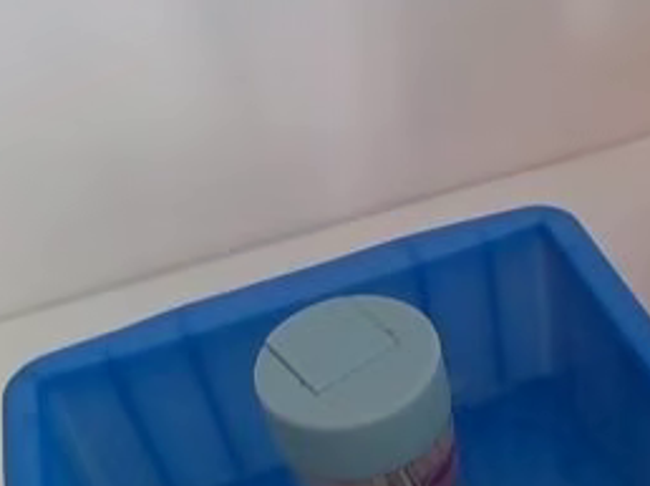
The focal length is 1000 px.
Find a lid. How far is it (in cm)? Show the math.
Position in the image: (351, 381)
Endpoints: (263, 409), (441, 364)
Apparent size = √((441 − 263)² + (409 − 364)²) = 184 px
Real size ≈ 4.5 cm
Depth = focal length × real size / apparent size = 1000 × 4.5 / 184 = 24.5 cm
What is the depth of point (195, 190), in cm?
40.0
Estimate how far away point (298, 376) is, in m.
0.250
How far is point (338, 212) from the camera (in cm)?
43.3
